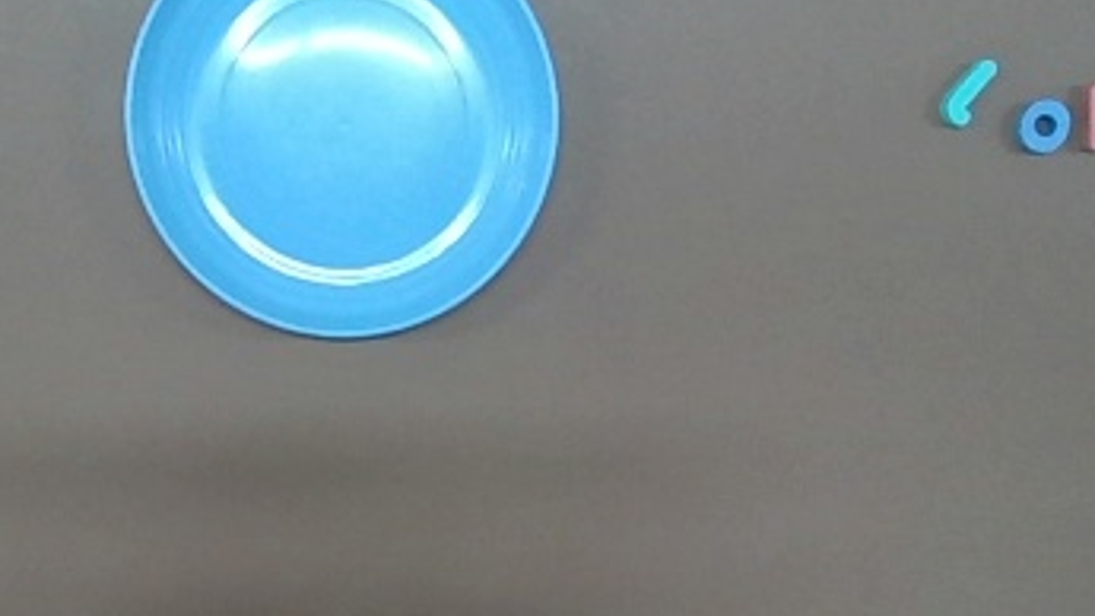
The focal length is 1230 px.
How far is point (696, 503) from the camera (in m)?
0.633
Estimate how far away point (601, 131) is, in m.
0.592
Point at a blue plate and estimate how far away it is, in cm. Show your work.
Position in the image: (341, 84)
Opposite edges: (125, 115), (557, 115)
Span in pixels = 557 − 125 = 432 px
True span ≈ 19.8 cm
Distance = focal length × true span / span in pixels = 1230 × 19.8 / 432 = 56.4 cm
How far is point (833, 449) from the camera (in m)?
0.631
